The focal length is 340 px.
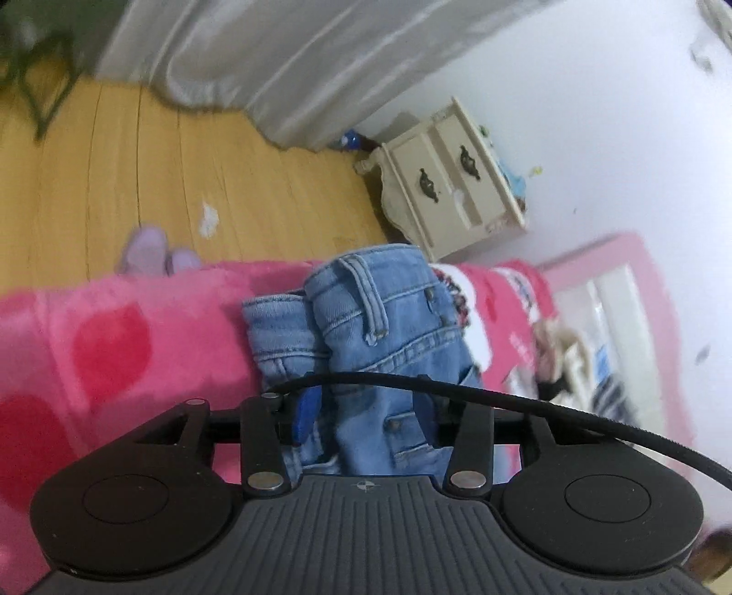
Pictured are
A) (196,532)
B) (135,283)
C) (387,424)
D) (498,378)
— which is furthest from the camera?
(498,378)

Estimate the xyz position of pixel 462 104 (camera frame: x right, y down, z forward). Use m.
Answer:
(0.404, -0.829, 1.240)

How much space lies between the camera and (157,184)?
674 millimetres

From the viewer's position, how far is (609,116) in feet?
3.608

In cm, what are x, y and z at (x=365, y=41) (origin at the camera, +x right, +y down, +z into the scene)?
(-0.4, -75.6, 79.3)

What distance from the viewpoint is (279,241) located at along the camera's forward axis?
948mm

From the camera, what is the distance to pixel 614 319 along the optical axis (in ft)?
3.830

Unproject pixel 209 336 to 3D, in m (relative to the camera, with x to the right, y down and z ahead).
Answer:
(-0.083, 0.019, 0.165)

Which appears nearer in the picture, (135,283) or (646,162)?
(135,283)

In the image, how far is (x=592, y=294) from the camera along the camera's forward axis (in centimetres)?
121.4

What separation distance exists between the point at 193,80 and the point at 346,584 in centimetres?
107.0

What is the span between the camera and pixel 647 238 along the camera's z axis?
1105 mm

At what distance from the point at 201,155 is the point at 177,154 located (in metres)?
0.080

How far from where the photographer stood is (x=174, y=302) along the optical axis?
163 millimetres

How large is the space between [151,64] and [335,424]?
100.1 cm

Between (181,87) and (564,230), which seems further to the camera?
(564,230)

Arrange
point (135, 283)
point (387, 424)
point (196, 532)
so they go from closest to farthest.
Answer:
point (196, 532) < point (135, 283) < point (387, 424)

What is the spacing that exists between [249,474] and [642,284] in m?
1.592

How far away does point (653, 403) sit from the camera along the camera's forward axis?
1062mm

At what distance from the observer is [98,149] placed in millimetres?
553

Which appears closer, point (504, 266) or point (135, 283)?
point (135, 283)

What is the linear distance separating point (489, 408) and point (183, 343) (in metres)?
0.141

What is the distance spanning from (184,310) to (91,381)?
0.067m
